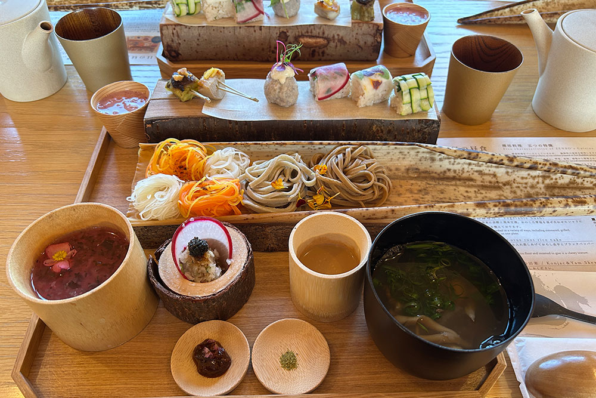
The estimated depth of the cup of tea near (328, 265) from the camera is 503 mm.
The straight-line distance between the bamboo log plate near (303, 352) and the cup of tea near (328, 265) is 71 mm.
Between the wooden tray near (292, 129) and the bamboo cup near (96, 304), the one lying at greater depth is the wooden tray.
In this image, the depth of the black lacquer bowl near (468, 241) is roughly 493 mm.
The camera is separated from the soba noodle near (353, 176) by 584 mm.
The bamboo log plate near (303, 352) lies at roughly 485 mm from the camera.
